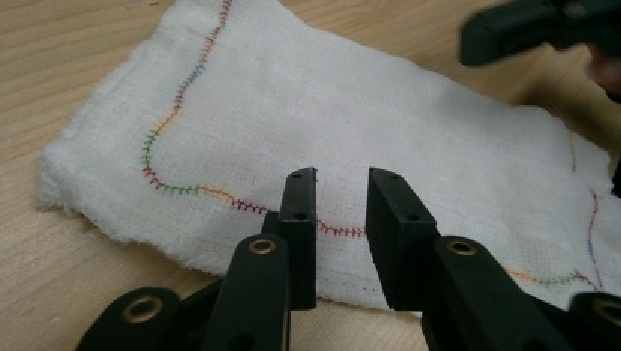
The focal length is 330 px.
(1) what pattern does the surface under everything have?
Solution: light wood grain
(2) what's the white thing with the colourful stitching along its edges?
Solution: it's a folded white cloth, like a cleaning rag.
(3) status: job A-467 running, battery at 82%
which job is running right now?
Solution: job A-467
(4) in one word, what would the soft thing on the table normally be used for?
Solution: wiping
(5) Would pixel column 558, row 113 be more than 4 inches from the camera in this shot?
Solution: yes
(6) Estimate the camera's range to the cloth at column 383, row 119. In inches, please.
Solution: 6.8 inches
